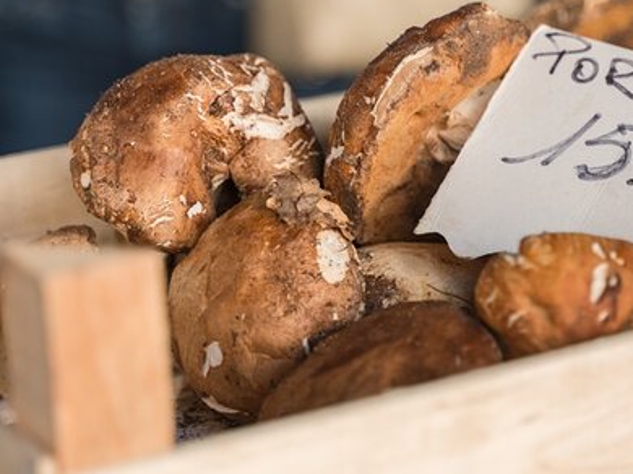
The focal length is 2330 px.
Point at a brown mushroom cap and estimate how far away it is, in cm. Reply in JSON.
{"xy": [187, 145], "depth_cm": 85.0}
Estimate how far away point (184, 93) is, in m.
0.855
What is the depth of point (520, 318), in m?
0.762
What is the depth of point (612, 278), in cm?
76.3
